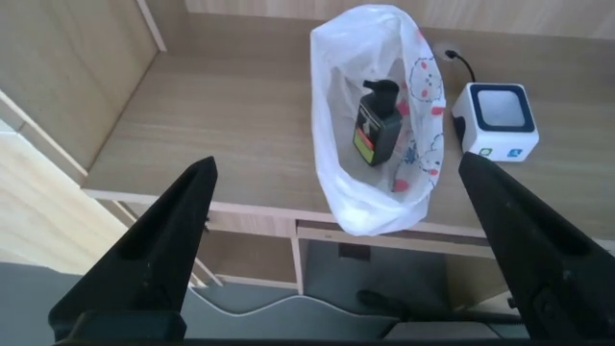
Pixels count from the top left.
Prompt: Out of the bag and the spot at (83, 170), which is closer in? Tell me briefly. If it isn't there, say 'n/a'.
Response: Should be the bag.

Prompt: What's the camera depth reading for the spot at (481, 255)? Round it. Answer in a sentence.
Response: It's 57 cm away.

